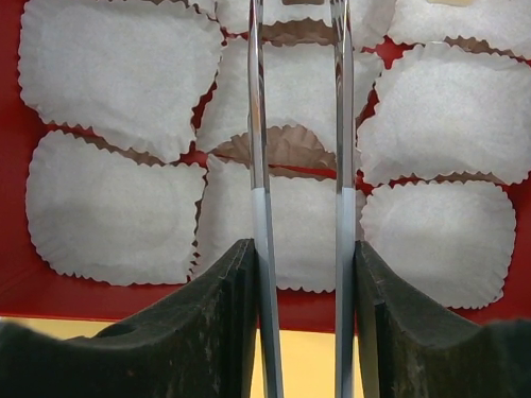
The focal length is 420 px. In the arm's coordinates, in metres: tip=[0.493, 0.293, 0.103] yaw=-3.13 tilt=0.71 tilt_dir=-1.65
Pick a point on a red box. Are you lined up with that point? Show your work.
Red box: pixel (17, 284)
Spot straight below the gripper: (301, 208)
Offset right in the picture ≈ -0.129 m
Offset up in the picture ≈ -0.024 m
Picture right, in the arm's axes = (cos(yaw), sin(yaw)) = (cos(-3.13), sin(-3.13)) = (-1.000, -0.012)
Picture up, in the arm's axes = (-sin(yaw), cos(yaw)) = (0.012, -1.000)
Move = offset right · picture right + offset up · picture up = -0.129 · (-1.000, -0.012) + (-0.024) · (0.012, -1.000) = (0.129, 0.026) m
New position = tip + move = (0.493, 0.293) + (0.129, 0.026) = (0.622, 0.319) m
Length of the move = √(0.129² + 0.026²) = 0.132 m
Lined up (within 0.02 m)? 0.132 ≥ 0.02, so no
